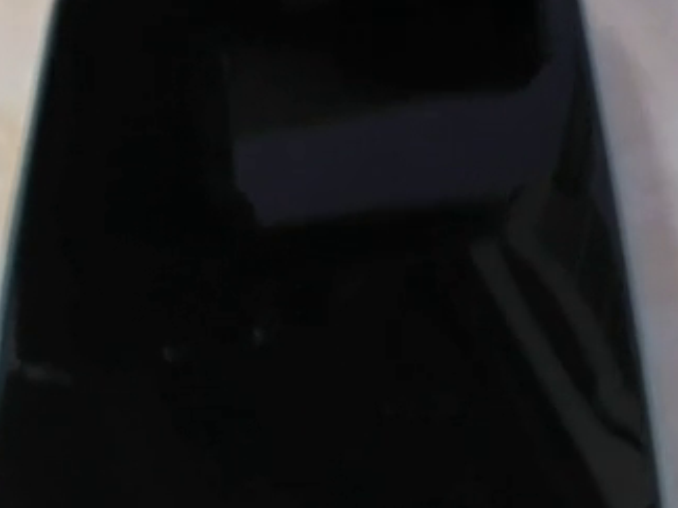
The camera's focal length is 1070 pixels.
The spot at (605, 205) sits 0.12 m from the camera.
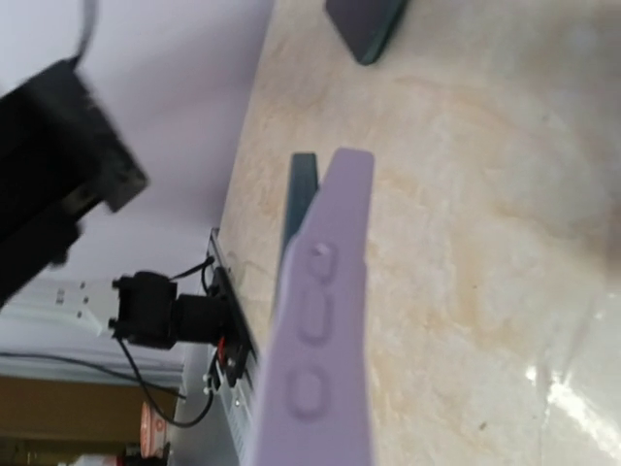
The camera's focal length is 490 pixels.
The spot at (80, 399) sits 1.58 m from the camera.
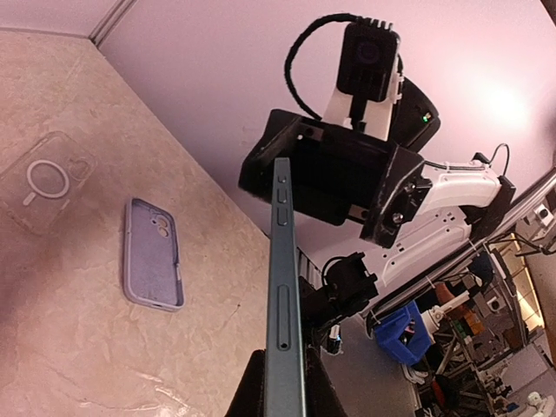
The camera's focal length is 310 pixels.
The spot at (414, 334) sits 0.79 m from the camera.
